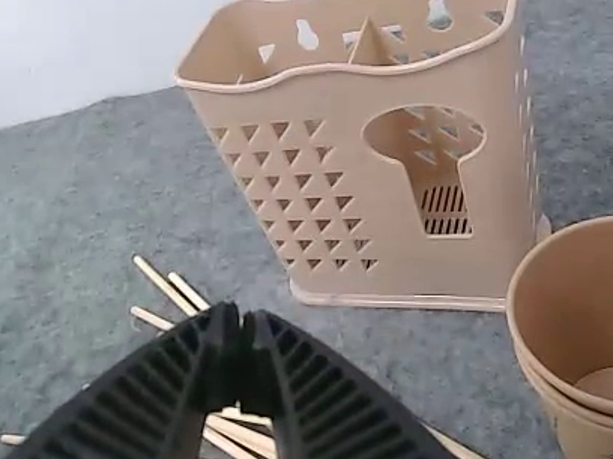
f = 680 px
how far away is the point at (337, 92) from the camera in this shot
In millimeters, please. about 270 mm
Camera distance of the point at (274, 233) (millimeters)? about 355 mm
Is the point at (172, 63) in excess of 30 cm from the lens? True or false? true
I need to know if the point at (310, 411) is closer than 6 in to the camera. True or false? true
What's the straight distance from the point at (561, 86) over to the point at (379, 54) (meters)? about 0.18 m
